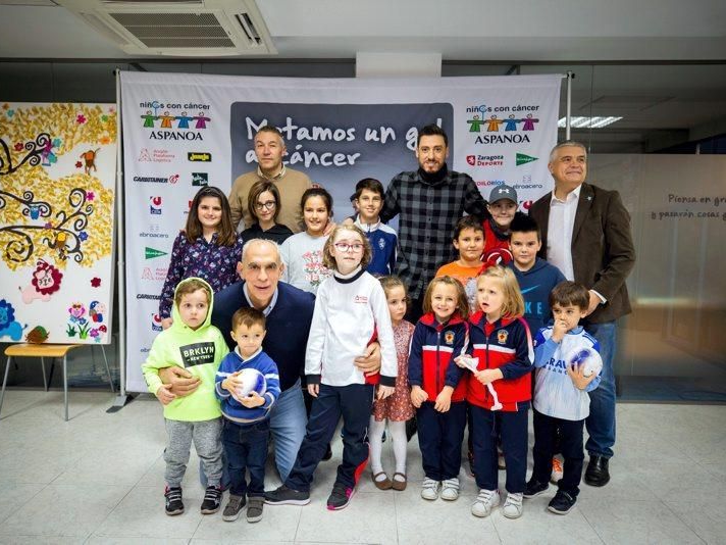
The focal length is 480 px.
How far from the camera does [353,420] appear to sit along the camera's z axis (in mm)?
2499

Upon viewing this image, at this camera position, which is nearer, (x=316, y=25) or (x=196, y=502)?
(x=196, y=502)

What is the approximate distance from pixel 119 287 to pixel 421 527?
2.95 meters

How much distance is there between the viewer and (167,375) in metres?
2.35

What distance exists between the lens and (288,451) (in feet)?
8.89

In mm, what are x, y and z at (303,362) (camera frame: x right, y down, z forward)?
(-347, 524, 2768)

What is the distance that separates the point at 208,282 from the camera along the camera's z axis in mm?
2881

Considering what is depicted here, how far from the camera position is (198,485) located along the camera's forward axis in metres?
2.68

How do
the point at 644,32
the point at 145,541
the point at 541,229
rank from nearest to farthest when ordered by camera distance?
the point at 145,541 < the point at 541,229 < the point at 644,32

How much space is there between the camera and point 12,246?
3875 millimetres

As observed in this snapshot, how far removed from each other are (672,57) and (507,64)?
135 cm

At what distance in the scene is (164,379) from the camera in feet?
7.74

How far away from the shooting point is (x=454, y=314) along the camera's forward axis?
2.52 meters

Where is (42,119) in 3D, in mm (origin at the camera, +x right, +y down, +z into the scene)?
(-2628, -1248, 3854)

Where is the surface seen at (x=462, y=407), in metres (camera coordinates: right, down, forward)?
(0.53, 0.72, 2.55)

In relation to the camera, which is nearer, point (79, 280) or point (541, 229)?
point (541, 229)

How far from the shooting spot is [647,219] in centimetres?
413

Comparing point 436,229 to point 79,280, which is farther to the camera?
point 79,280

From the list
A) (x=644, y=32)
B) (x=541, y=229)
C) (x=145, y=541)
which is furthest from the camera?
(x=644, y=32)

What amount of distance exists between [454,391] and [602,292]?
106 cm

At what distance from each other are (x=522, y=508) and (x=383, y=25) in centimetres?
328

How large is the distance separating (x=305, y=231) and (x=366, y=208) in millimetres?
460

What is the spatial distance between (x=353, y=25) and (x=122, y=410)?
11.4 feet
